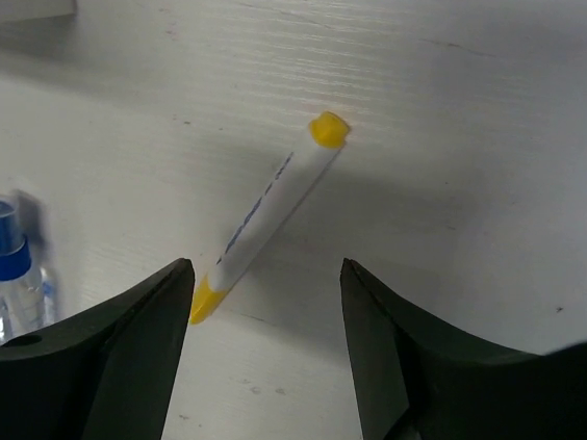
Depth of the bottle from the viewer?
20.2cm
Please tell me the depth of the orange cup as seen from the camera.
no orange cup in view
